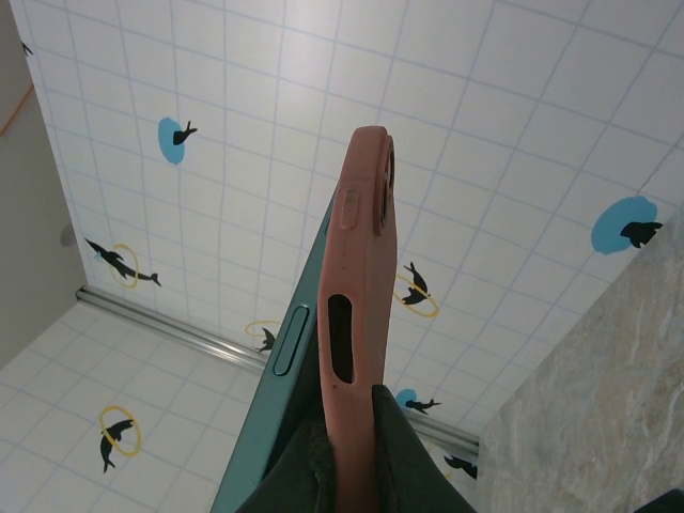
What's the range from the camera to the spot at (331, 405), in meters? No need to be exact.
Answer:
0.08 meters
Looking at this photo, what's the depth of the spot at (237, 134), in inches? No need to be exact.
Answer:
24 inches
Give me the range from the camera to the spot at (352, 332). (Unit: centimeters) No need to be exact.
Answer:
9 centimeters
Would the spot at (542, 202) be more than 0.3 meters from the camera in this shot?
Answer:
Yes
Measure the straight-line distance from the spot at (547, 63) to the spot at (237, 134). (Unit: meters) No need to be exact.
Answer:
0.42 meters
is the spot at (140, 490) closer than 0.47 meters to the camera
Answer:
No
